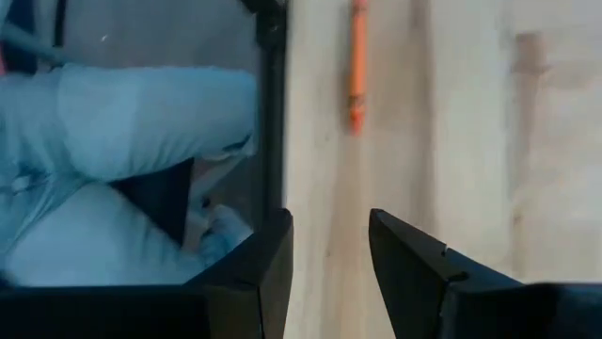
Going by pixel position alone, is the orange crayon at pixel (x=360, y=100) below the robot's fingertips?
no

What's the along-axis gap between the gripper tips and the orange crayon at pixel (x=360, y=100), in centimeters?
about 10 cm

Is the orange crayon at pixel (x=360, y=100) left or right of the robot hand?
right

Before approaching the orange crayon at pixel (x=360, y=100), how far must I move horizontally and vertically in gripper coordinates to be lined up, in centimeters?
2 cm to the right / 3 cm up

